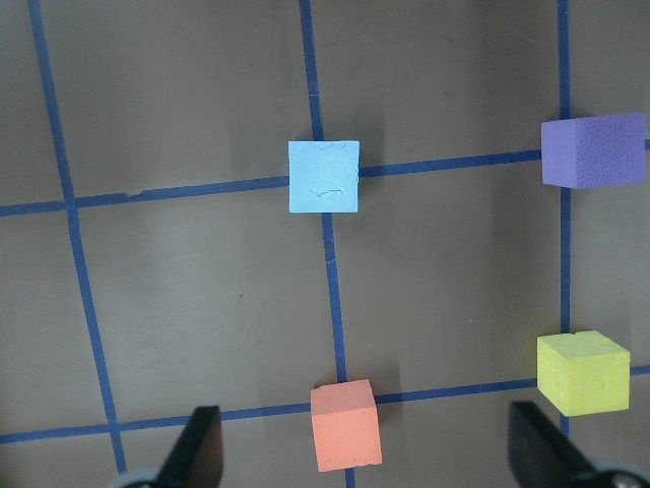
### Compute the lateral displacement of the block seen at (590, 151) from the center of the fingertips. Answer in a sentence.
The lateral move that lines the hand up with the block seen at (590, 151) is 203 mm to the right.

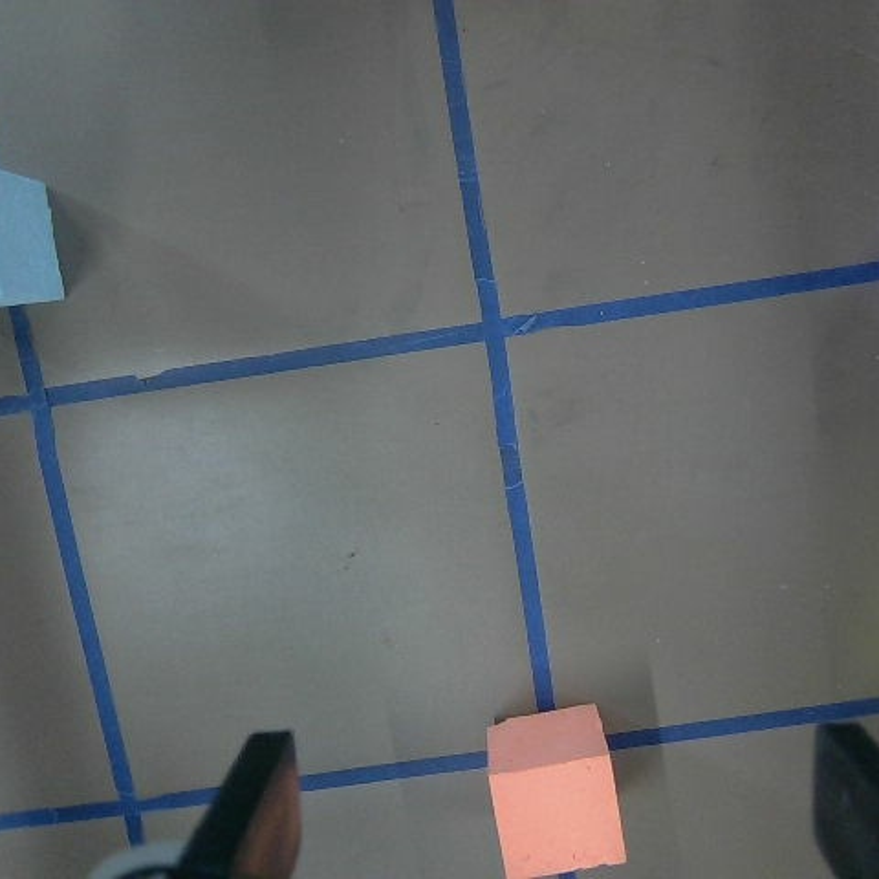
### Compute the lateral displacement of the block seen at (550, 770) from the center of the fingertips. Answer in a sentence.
The lateral move that lines the hand up with the block seen at (550, 770) is 17 mm to the right.

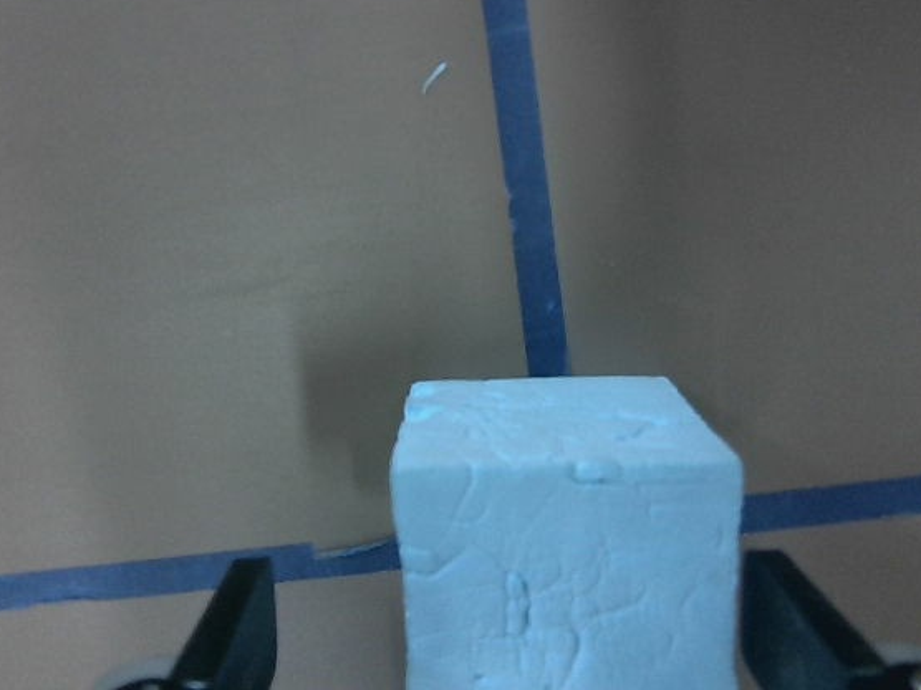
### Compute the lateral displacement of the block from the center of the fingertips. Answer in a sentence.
The lateral move that lines the hand up with the block is 9 mm to the right.

